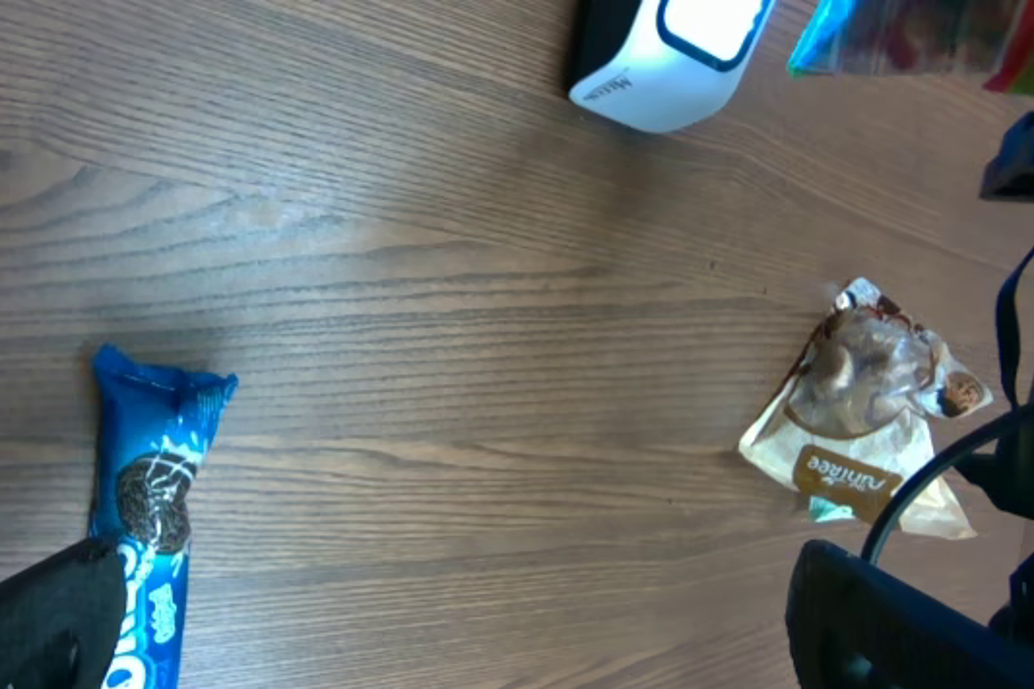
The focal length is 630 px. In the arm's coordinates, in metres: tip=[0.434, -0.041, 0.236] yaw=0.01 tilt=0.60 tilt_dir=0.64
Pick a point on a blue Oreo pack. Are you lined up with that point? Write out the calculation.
Blue Oreo pack: at (165, 400)
Spot straight below the gripper: (208, 374)
Error right in the image ≈ -0.020 m
Error up in the image ≈ -0.009 m
Image right, in the arm's axes = (cos(yaw), sin(yaw)) = (cos(0.01), sin(0.01)) = (1.000, 0.010)
Image up, in the arm's axes = (-sin(yaw), cos(yaw)) = (-0.010, 1.000)
Move = error right × image right + error up × image up = -0.020 × (1.000, 0.010) + (-0.009) × (-0.010, 1.000) = (-0.020, -0.009) m
Goal = tip + move = (0.434, -0.041) + (-0.020, -0.009) = (0.414, -0.050) m
Length of the move = √((-0.020)² + (-0.009)²) = 0.022 m
Lined up (within 0.02 m)? 0.022 ≥ 0.02, so no
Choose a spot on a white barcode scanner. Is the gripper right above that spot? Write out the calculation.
White barcode scanner: at (662, 49)
Spot straight below the gripper: (208, 374)
Error right in the image ≈ 0.230 m
Error up in the image ≈ 0.170 m
Image right, in the arm's axes = (cos(yaw), sin(yaw)) = (cos(0.01), sin(0.01)) = (1.000, 0.010)
Image up, in the arm's axes = (-sin(yaw), cos(yaw)) = (-0.010, 1.000)
Move = error right × image right + error up × image up = 0.230 × (1.000, 0.010) + 0.170 × (-0.010, 1.000) = (0.228, 0.172) m
Goal = tip + move = (0.434, -0.041) + (0.228, 0.172) = (0.662, 0.131) m
Length of the move = √(0.228² + 0.172²) = 0.286 m
Lined up (within 0.02 m)? 0.286 ≥ 0.02, so no
